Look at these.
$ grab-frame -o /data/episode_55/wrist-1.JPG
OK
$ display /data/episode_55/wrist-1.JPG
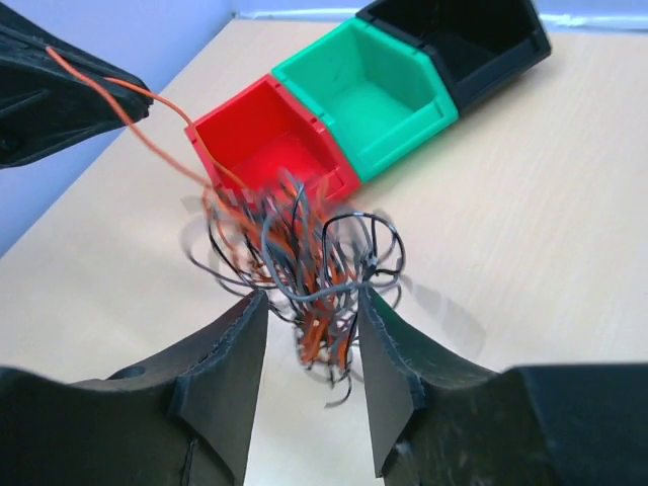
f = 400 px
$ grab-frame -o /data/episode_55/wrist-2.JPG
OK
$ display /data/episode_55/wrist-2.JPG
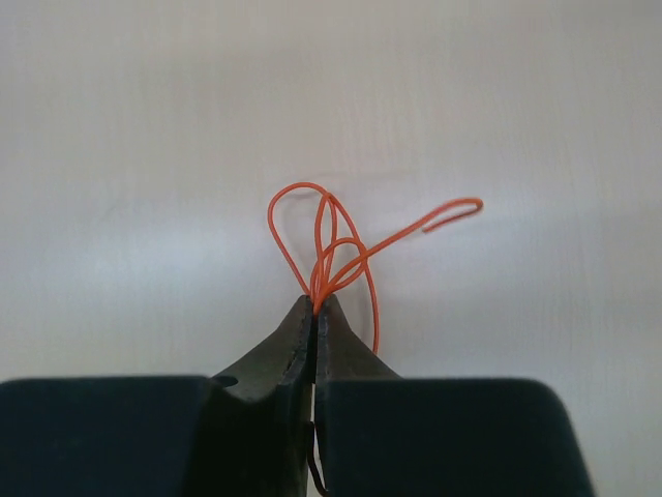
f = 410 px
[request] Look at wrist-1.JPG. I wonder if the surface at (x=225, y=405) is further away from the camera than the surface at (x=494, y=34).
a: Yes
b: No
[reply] b
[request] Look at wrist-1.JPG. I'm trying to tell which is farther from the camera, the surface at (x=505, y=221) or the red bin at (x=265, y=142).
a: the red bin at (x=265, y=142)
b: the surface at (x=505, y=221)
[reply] a
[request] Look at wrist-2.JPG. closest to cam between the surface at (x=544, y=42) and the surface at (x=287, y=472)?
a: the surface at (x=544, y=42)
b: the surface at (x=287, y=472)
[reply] b
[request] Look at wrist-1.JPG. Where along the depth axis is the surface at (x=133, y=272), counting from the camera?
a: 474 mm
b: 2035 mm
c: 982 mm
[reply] a
